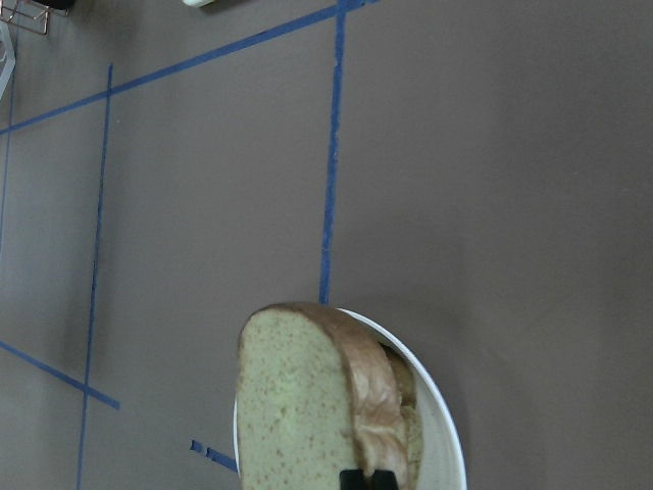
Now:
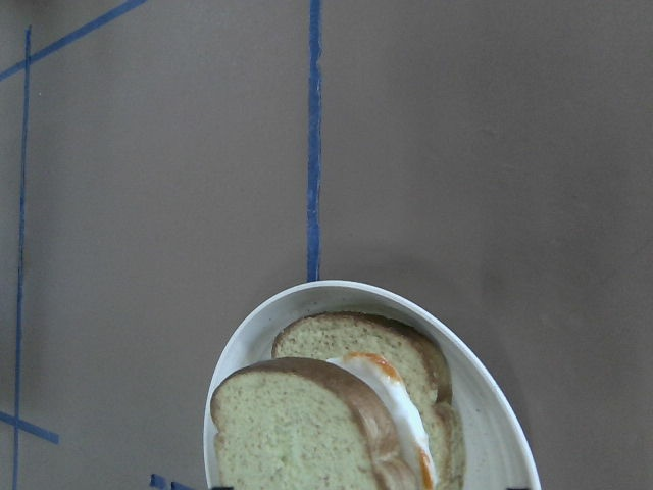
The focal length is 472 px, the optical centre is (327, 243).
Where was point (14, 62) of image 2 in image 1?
[98, 91]
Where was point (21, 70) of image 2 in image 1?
[103, 99]
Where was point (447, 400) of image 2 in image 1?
[411, 404]
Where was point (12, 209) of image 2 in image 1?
[91, 214]
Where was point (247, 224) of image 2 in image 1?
[277, 252]
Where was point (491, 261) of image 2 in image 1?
[451, 304]
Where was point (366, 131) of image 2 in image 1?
[370, 192]
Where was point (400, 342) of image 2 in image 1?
[378, 359]
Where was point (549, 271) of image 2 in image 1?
[490, 316]
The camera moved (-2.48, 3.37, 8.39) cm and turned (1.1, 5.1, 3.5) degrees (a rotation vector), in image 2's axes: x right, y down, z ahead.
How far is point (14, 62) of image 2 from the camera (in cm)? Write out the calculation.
In image 1: (98, 91)
Lens distortion: small
With the camera's turn undone = (98, 91) rotated by (-1.1, -5.1, -3.5) degrees = (36, 110)
Shift in y = 110 − 62 = 48 px
Pixels from centre = 110 − 243 = -133 px
Depth = (focal length × move down − pixels from centre × move ahead) / shift = (472 × 3.37 − (-133) × 8.39) / 48 = (1590.64 − (-1115.87)) / 48 = 2706.51 / 48 = 56.4 cm
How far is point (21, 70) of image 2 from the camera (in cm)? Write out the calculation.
In image 1: (103, 99)
Lens distortion: small
With the camera's turn undone = (103, 99) rotated by (-1.1, -5.1, -3.5) degrees = (42, 118)
Shift in y = 118 − 70 = 48 px
Pixels from centre = 118 − 243 = -125 px
Depth = (focal length × move down − pixels from centre × move ahead) / shift = (472 × 3.37 − (-125) × 8.39) / 48 = (1590.64 − (-1048.75)) / 48 = 2639.39 / 48 = 55.0 cm
